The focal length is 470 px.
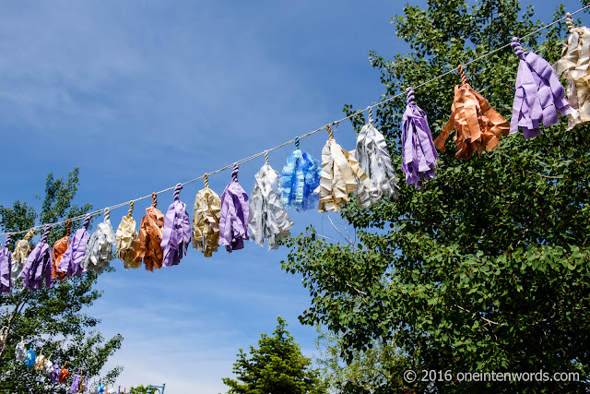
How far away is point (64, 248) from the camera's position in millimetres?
6805

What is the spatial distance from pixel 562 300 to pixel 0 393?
18455mm

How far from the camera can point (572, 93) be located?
10.9 ft

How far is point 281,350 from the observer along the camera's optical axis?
15734 mm

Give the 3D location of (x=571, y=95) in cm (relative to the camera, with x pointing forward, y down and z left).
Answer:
(333, -72, -196)

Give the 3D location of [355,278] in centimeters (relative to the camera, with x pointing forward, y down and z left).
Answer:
(836, 144, -107)

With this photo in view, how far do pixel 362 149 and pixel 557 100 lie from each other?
160cm

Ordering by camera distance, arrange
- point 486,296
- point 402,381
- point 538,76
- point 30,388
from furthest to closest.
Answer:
point 30,388
point 402,381
point 486,296
point 538,76

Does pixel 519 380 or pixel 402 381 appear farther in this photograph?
pixel 402 381

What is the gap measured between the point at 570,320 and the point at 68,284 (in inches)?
710

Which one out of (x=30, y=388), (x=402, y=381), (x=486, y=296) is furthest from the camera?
(x=30, y=388)

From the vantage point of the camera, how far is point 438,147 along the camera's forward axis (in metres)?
4.04

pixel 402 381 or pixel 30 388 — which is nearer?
pixel 402 381

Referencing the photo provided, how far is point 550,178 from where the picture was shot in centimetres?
730

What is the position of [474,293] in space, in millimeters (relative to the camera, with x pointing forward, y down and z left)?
(6867, 1415, -2620)

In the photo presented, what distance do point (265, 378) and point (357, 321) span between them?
335 inches

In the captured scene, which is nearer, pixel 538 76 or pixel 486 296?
pixel 538 76

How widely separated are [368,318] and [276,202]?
13.7 ft

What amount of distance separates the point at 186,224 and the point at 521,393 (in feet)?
17.8

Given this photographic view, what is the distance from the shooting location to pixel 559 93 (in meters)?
3.31

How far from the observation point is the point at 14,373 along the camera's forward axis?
17.4 m

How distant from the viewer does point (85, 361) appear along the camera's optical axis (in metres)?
18.7

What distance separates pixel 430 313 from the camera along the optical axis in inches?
265
